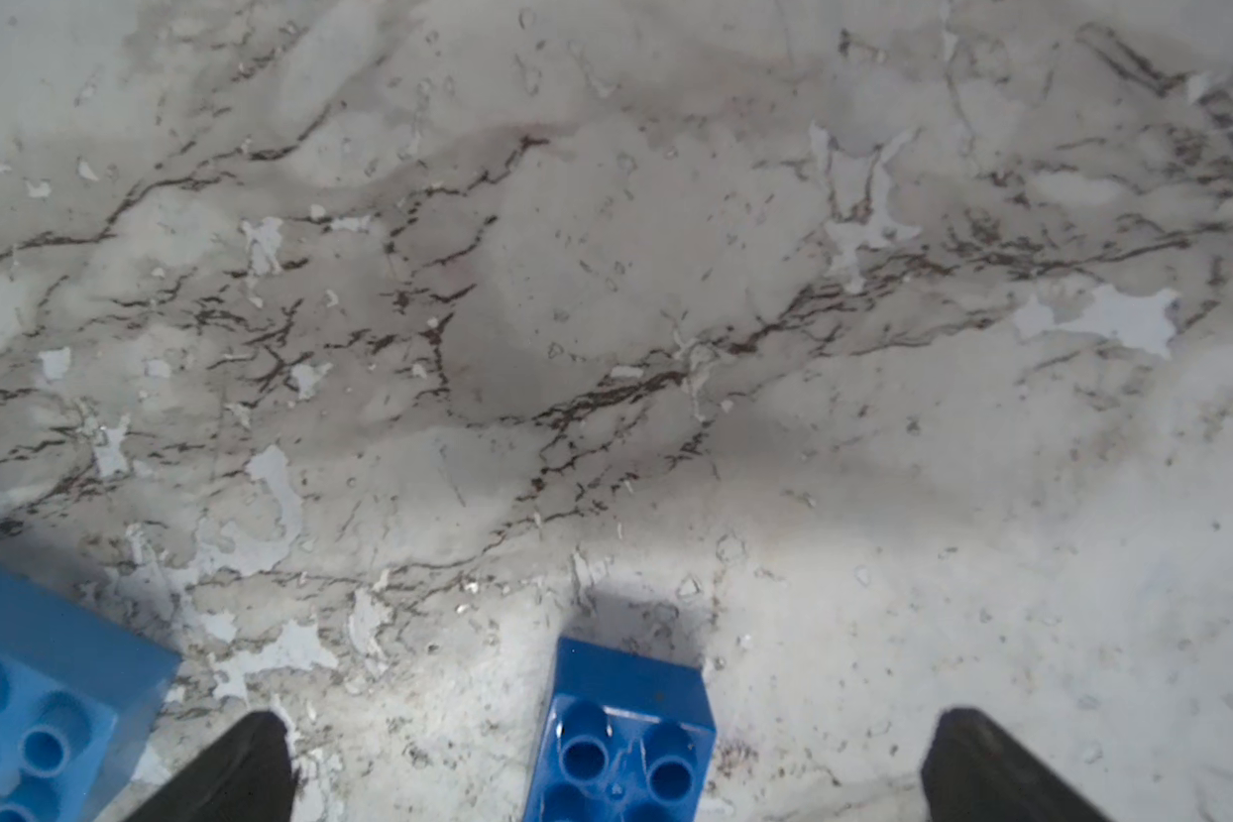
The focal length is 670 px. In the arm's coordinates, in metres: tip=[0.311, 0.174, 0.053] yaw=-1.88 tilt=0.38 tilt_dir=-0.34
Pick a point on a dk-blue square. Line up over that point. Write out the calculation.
Dk-blue square: at (616, 765)
Spot straight below the gripper: (595, 615)
Error right in the image ≈ 0.003 m
Error up in the image ≈ -0.019 m
Image right, in the arm's axes = (cos(yaw), sin(yaw)) = (cos(-1.88), sin(-1.88)) = (-0.304, -0.953)
Image up, in the arm's axes = (-sin(yaw), cos(yaw)) = (0.953, -0.304)
Move = error right × image right + error up × image up = 0.003 × (-0.304, -0.953) + (-0.019) × (0.953, -0.304) = (-0.019, 0.003) m
Target = tip + move = (0.311, 0.174) + (-0.019, 0.003) = (0.292, 0.177) m
Length of the move = √((-0.019)² + 0.003²) = 0.019 m
Lined up before the move (within 0.02 m)? 0.019 < 0.02, so yes
